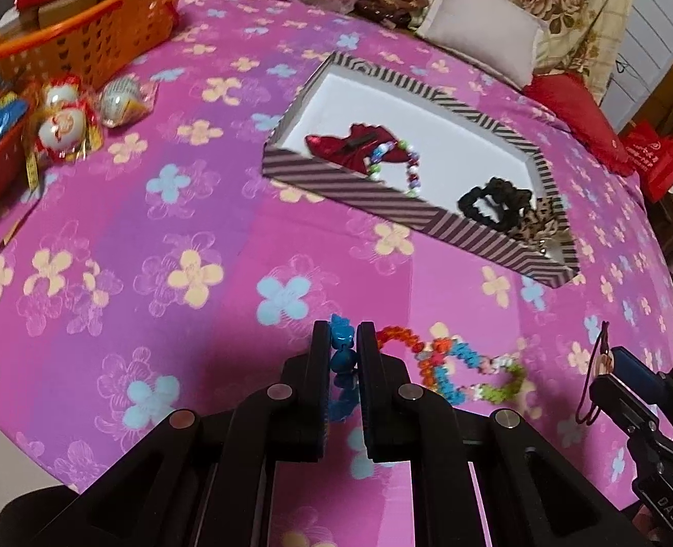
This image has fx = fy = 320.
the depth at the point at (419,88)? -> That's 354 millimetres.
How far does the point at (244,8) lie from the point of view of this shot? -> That's 446 millimetres.
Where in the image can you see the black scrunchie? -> (493,201)
